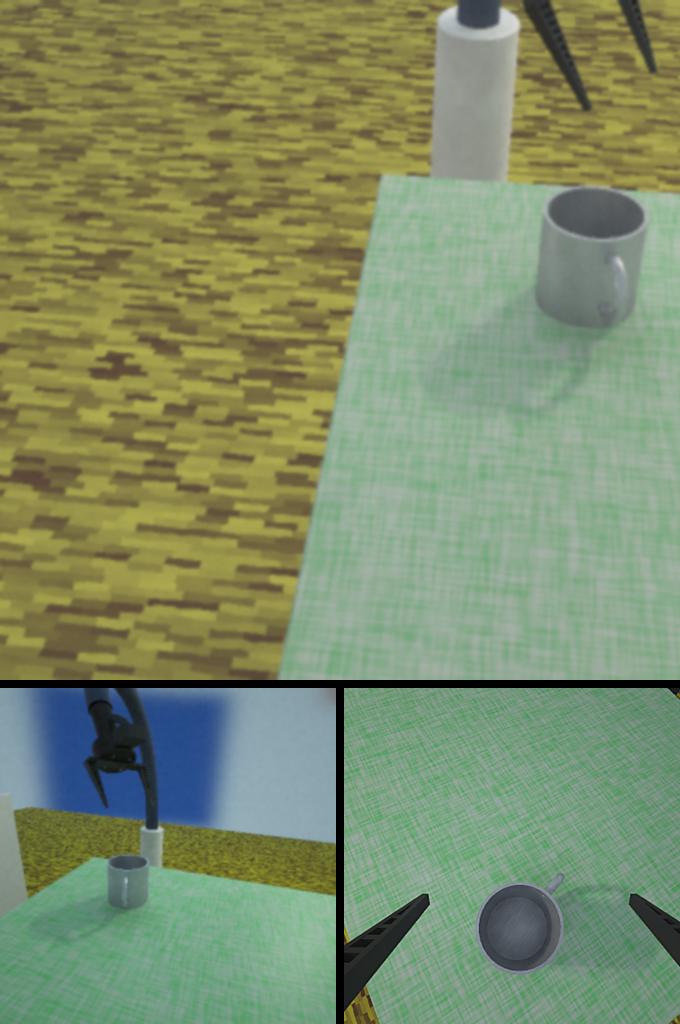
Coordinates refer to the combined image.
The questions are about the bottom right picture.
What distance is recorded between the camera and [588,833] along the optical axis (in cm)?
32.8

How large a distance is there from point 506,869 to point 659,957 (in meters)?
0.231

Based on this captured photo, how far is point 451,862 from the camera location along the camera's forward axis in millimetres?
311

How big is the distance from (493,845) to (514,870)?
4.8 centimetres

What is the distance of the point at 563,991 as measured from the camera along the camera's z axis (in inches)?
10.21

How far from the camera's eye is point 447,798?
0.345 metres

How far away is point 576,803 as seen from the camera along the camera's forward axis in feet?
1.130

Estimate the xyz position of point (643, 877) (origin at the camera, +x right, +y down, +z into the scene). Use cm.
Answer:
(19.1, 3.1, 30.6)

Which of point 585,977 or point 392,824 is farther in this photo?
point 392,824

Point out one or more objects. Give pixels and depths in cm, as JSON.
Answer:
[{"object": "mug", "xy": [521, 927], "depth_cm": 27.9}]

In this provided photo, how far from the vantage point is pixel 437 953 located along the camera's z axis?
0.896 ft

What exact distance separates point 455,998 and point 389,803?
0.923ft

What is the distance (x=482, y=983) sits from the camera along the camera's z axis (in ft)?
0.861

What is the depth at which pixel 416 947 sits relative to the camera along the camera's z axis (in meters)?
0.275

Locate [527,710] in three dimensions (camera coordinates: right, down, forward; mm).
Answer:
(29, -274, 410)

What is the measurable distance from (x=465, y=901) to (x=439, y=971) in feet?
0.280

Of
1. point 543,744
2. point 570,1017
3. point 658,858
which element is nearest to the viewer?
point 570,1017

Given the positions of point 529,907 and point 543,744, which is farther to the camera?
point 543,744
